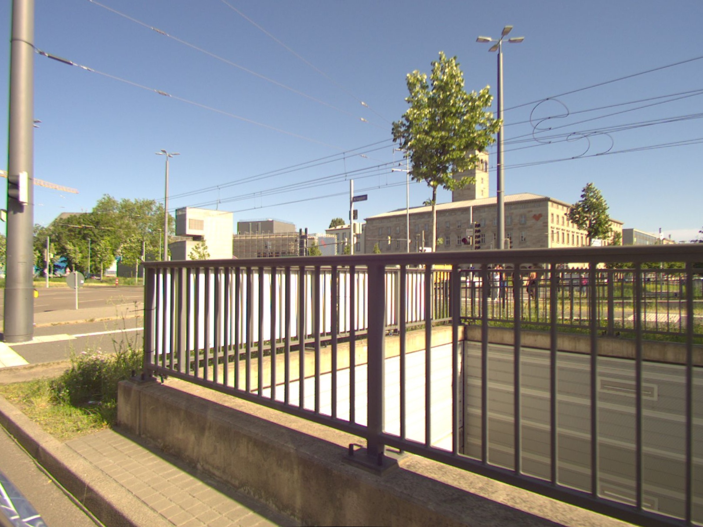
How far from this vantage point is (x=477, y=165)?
968 cm

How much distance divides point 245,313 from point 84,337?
198 inches

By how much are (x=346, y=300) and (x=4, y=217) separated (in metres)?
7.39

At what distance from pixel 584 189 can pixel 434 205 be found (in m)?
15.6

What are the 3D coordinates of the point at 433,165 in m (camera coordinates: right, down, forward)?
(1.82, -2.11, 9.76)

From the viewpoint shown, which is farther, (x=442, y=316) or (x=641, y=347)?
(x=442, y=316)

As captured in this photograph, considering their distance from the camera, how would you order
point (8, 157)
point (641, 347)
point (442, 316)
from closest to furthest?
point (641, 347) < point (442, 316) < point (8, 157)

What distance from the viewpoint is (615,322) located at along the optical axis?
838 centimetres

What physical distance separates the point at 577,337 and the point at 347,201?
10173 millimetres

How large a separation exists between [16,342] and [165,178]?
43274 mm

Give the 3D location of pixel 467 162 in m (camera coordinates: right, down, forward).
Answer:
(2.55, -2.15, 9.66)

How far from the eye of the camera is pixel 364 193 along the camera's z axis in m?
15.4

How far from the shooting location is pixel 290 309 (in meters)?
4.94

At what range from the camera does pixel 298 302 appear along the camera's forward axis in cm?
511

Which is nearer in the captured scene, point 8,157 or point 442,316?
point 442,316

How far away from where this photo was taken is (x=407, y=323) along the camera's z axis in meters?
6.70

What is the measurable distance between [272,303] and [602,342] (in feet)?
16.2

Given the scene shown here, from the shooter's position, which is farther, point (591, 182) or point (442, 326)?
point (591, 182)

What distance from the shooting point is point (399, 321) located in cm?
657

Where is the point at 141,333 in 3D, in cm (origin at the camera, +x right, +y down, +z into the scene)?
(-465, 150, 961)

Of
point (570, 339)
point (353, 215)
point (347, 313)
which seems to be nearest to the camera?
point (347, 313)

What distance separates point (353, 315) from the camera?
5782mm

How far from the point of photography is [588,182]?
71.6 ft
